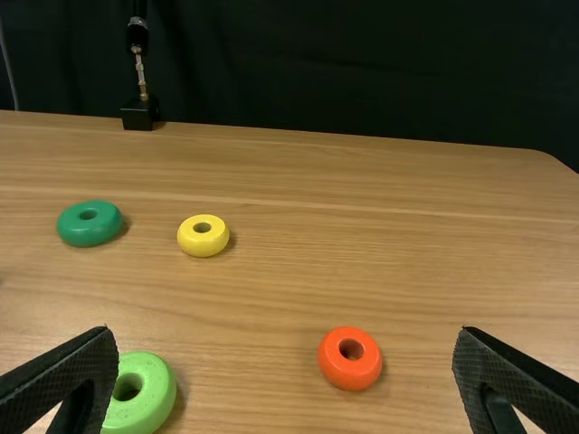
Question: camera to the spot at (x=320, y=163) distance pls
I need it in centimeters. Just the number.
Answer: 50.8

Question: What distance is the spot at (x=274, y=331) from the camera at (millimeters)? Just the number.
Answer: 270

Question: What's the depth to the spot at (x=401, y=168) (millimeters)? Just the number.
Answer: 515

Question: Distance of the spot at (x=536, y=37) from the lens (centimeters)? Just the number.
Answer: 57.5

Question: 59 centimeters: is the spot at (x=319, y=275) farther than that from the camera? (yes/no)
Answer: No

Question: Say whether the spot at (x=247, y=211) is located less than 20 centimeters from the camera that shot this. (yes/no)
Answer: No

